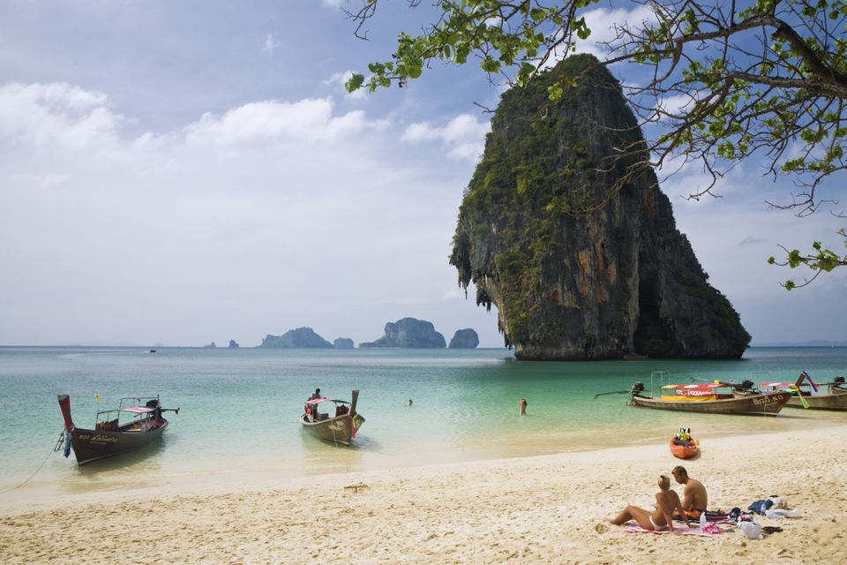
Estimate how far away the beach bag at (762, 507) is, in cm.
578.1
